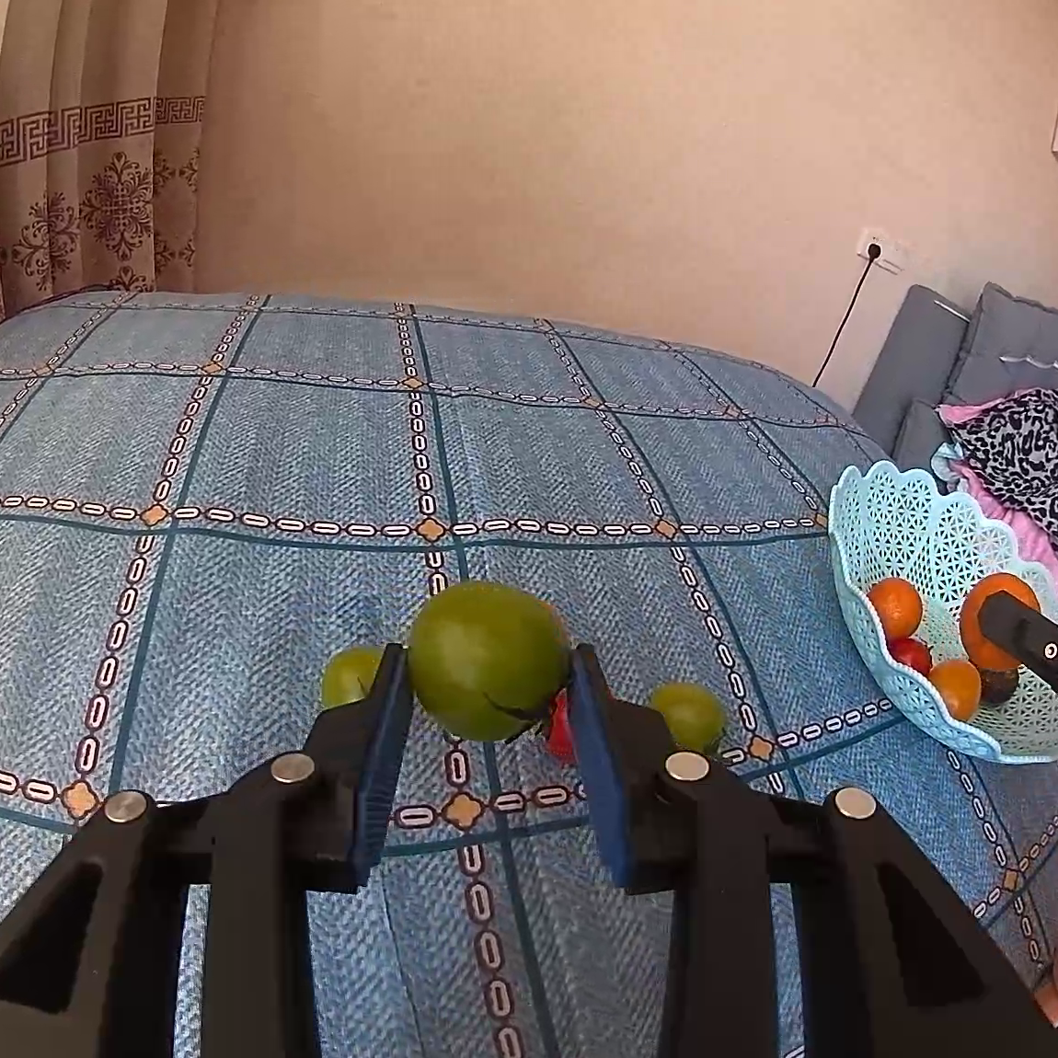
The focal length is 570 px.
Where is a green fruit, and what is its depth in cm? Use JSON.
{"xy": [488, 649], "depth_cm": 10.9}
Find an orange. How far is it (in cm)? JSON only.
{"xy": [897, 604], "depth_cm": 23.5}
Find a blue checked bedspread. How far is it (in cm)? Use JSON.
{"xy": [110, 542], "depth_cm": 20.9}
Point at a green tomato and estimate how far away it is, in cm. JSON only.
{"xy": [350, 671], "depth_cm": 17.4}
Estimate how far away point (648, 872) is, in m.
0.064
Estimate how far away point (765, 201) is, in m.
1.007
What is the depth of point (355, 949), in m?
0.127
